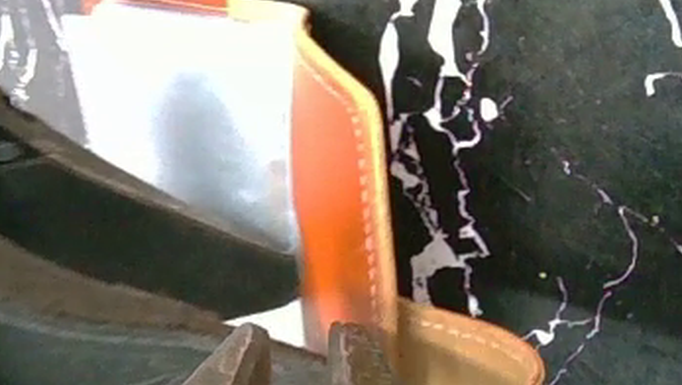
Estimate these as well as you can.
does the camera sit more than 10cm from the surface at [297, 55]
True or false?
True.
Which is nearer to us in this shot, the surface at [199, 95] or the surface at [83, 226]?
The surface at [83, 226].
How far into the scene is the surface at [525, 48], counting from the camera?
17.1cm.
